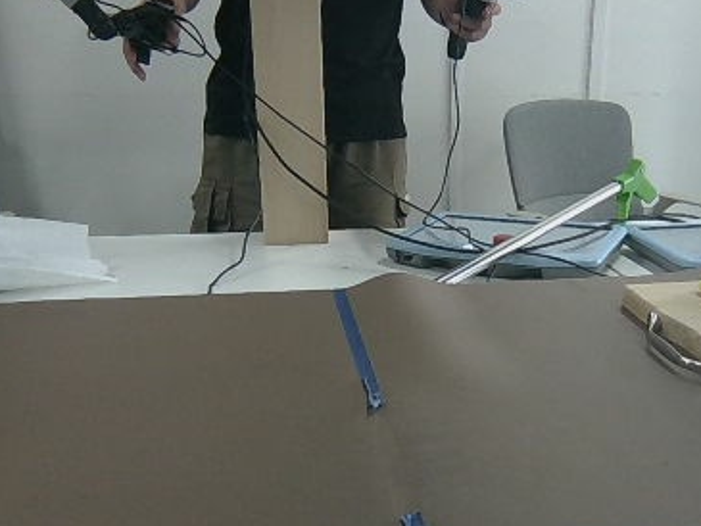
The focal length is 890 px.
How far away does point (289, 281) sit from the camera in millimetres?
1152

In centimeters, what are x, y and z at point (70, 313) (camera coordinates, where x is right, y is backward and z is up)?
(-20.5, -68.6, -3.9)

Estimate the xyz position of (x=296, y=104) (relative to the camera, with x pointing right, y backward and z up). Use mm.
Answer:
(-73, -1292, 221)

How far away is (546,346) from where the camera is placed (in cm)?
59.4

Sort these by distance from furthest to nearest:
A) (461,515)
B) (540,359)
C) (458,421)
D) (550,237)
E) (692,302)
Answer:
(550,237)
(692,302)
(540,359)
(458,421)
(461,515)

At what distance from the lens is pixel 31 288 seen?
111.3cm

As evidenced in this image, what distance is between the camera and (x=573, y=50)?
2.54m

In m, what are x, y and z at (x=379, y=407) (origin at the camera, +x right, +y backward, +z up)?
(0.016, -0.505, -0.082)

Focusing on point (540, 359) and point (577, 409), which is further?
point (540, 359)

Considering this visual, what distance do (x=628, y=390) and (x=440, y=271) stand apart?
0.66 meters

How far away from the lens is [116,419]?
501mm

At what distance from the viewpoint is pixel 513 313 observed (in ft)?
2.18

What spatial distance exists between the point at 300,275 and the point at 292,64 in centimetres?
30.7

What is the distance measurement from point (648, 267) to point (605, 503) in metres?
0.81

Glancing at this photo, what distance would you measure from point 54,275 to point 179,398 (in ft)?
2.16

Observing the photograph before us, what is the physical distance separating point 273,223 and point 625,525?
100.1cm

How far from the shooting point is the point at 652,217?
1411 millimetres

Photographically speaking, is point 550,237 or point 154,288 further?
point 550,237

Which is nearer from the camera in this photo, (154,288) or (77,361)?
(77,361)

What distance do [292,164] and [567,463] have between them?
932 millimetres

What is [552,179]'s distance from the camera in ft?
7.53

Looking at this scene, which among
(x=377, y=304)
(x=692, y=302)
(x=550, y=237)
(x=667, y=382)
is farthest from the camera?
(x=550, y=237)

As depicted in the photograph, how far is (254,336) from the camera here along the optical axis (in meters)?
0.63
